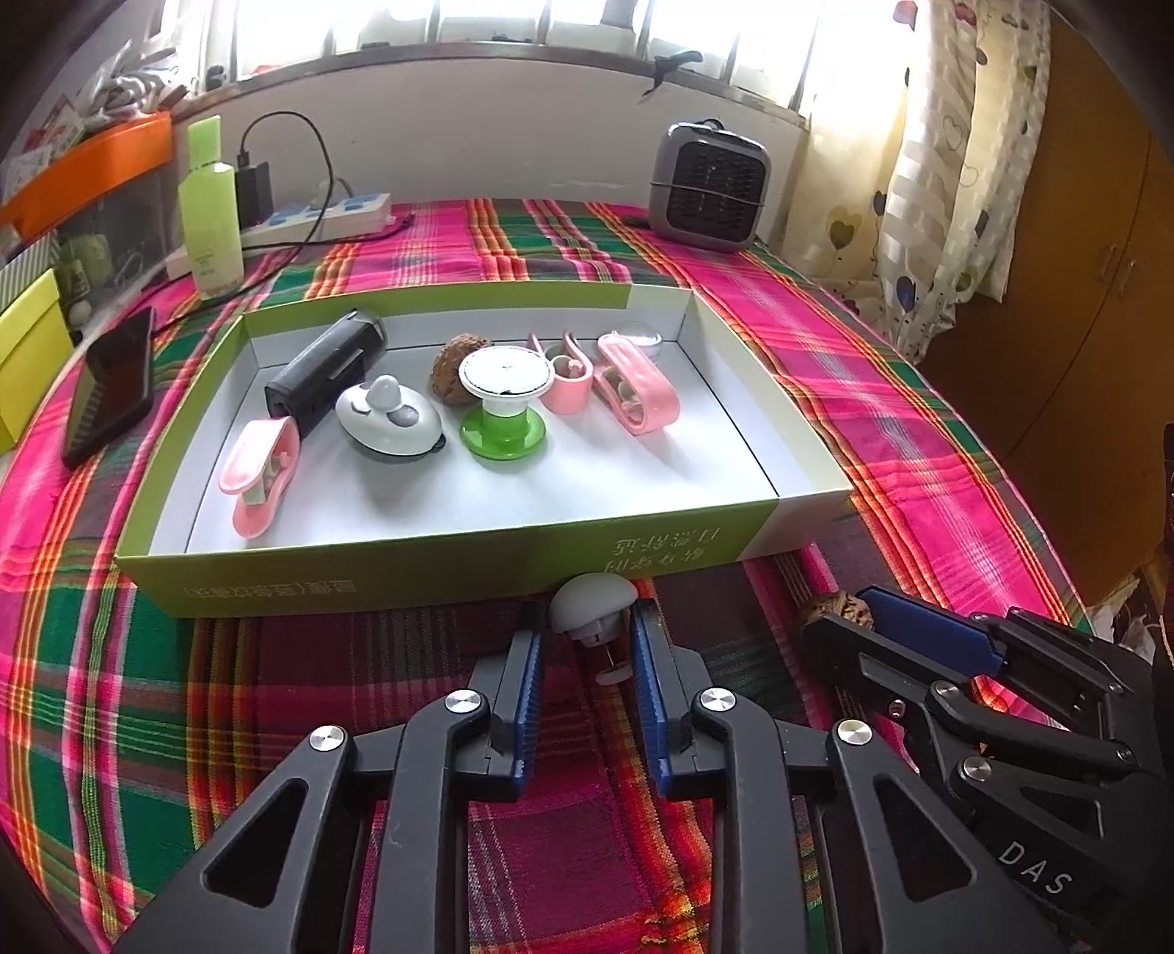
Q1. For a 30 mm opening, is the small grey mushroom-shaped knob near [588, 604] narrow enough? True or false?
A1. true

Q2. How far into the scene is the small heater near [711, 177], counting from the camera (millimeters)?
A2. roughly 345 mm

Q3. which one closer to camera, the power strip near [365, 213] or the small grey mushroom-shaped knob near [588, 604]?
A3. the small grey mushroom-shaped knob

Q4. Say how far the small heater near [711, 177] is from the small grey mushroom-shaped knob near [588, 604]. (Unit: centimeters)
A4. roughly 42.6 cm

